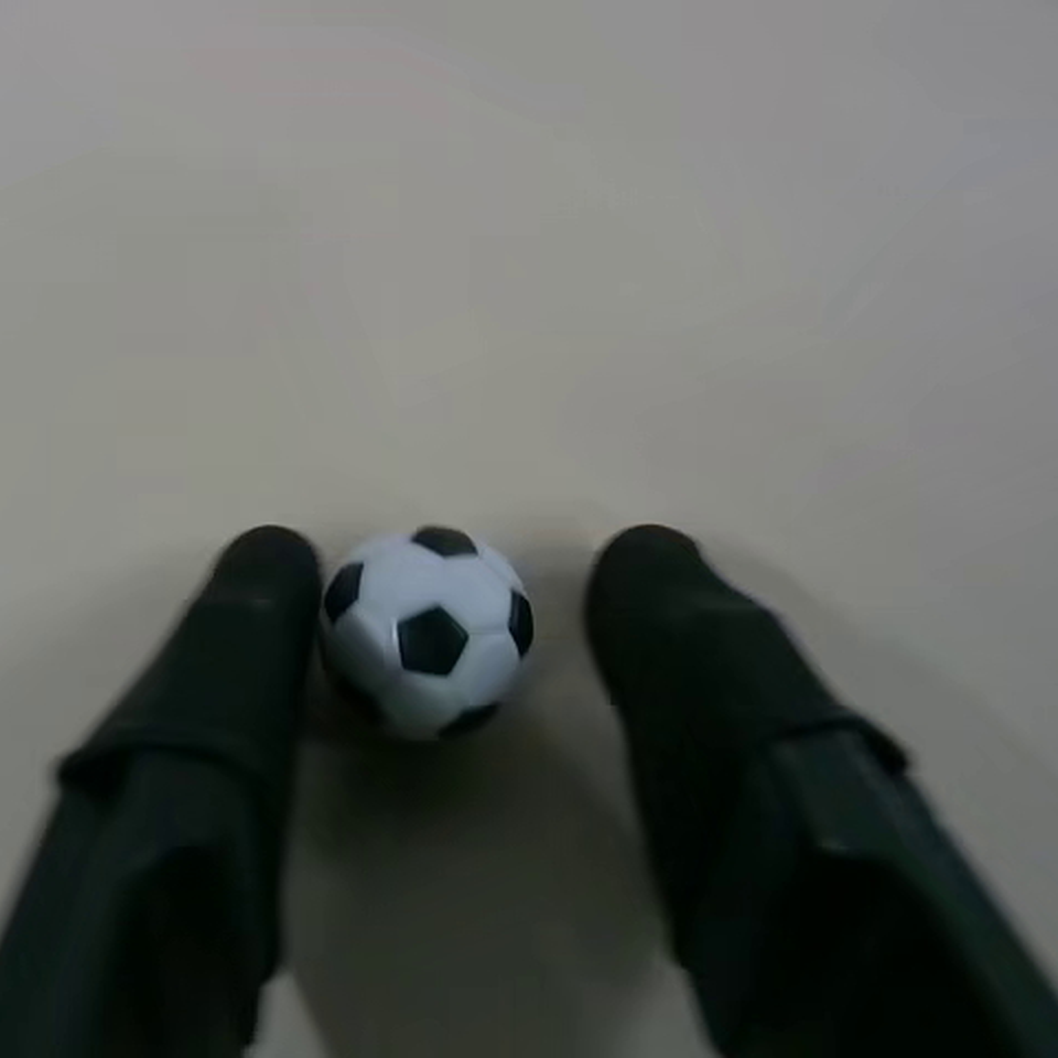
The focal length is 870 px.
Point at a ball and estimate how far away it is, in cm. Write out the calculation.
Pixel: (426, 631)
Opposite edges: (375, 724), (469, 537)
Apparent size = √((469 − 375)² + (724 − 537)²) = 209 px
True size ≈ 2.2 cm
Distance from the camera = focal length × true size / apparent size = 870 × 2.2 / 209 = 9.2 cm
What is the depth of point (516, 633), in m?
0.09
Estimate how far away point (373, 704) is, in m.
0.09
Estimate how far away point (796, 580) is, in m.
0.10
